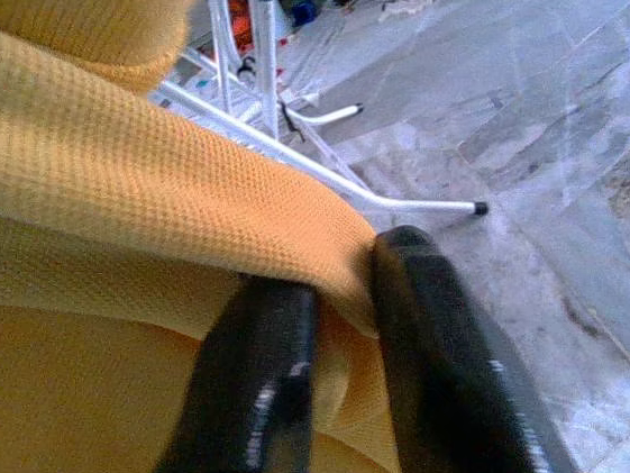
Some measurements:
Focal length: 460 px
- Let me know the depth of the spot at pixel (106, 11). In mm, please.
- It's roughly 62 millimetres from the lens.
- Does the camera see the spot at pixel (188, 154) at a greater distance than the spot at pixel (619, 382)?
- no
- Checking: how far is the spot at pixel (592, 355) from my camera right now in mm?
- The spot at pixel (592, 355) sits about 707 millimetres away.
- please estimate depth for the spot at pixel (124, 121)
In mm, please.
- The depth is 62 millimetres.
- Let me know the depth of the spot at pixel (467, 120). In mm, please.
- 1105 millimetres.
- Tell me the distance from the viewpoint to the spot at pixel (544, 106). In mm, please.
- The camera is 1038 millimetres from the spot at pixel (544, 106).
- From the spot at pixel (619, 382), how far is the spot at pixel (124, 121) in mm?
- About 815 millimetres.
